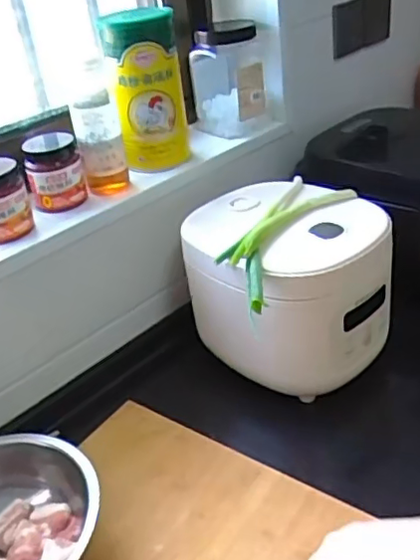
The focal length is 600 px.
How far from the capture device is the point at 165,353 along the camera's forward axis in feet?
2.917

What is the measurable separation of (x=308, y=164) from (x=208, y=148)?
175mm

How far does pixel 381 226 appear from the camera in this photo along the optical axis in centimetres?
68.1

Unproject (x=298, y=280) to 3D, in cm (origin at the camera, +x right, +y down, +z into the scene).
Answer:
(9.1, -0.1, 62.6)

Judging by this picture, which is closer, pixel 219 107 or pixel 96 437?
pixel 96 437

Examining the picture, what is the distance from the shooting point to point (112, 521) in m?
0.605

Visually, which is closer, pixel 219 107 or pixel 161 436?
pixel 161 436

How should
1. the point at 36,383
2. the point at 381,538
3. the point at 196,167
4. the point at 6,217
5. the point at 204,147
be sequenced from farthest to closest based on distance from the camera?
the point at 204,147, the point at 196,167, the point at 36,383, the point at 6,217, the point at 381,538

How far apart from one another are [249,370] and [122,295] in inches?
7.87

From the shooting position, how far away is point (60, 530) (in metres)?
0.591

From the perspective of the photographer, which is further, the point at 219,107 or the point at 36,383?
the point at 219,107

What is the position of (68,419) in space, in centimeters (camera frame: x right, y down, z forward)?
(-18.2, 17.8, 78.4)

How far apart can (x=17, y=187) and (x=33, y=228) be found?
56mm

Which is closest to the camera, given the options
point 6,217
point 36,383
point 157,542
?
point 157,542

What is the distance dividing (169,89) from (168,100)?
16 millimetres

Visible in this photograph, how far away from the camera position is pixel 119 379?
2.748ft

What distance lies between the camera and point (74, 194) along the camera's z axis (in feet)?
2.440

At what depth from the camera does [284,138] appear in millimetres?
925

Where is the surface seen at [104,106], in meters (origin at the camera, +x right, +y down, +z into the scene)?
(-0.129, -0.211, 0.716)

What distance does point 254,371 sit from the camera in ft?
2.369

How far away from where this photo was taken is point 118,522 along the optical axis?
0.606 metres

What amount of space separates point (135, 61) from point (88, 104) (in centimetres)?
8.3

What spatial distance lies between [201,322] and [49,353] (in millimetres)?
193
